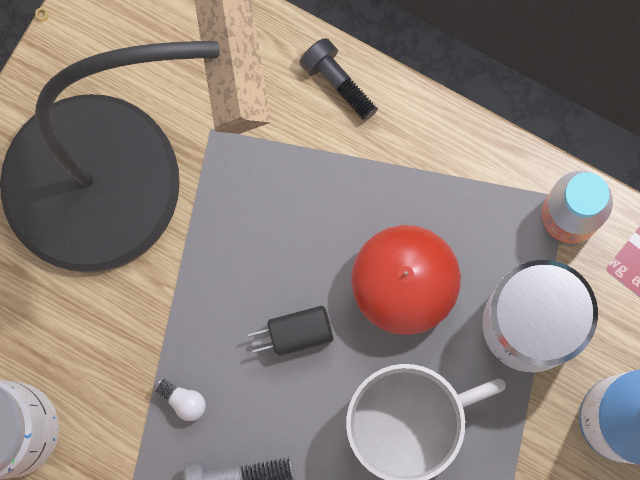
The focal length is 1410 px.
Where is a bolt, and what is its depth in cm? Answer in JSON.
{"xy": [336, 76], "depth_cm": 109.1}
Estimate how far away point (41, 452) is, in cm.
104.7
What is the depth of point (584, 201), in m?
0.979
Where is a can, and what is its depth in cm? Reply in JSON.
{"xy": [540, 316], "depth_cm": 97.0}
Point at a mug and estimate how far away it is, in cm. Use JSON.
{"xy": [410, 421], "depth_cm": 107.0}
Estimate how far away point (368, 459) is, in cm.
106.8
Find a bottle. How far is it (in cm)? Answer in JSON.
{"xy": [576, 208], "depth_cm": 97.8}
